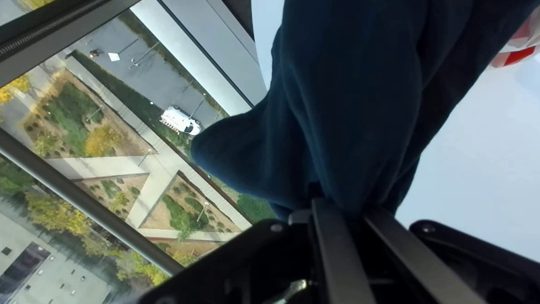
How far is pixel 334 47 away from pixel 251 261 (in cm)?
7.8

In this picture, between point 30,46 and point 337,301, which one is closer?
point 337,301

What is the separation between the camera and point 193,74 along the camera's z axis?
163.9cm

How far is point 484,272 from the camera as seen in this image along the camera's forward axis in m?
0.103

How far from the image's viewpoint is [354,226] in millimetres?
133

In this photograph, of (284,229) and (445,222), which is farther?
(445,222)

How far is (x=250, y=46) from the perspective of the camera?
1.466 metres

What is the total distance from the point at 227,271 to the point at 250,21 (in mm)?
1467

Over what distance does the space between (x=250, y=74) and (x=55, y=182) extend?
0.997m

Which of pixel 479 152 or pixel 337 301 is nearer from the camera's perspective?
pixel 337 301

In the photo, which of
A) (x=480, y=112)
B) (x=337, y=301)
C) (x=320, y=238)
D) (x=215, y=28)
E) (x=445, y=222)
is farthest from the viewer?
(x=215, y=28)

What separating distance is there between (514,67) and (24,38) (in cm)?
94.3

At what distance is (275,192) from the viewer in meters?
0.146

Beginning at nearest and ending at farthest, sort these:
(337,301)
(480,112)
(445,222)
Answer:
(337,301) → (480,112) → (445,222)

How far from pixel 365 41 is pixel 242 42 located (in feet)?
4.668

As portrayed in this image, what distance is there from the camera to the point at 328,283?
0.083 meters

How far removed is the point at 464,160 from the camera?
24.18 inches

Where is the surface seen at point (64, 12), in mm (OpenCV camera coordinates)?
(-513, -349, 843)

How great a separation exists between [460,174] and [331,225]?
0.618m

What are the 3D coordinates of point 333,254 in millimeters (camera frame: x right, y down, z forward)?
(18, 29, 95)

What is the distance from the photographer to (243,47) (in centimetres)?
147.5

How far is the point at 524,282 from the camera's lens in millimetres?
95

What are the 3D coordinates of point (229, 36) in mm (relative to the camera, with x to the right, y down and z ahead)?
(-174, -497, 1456)
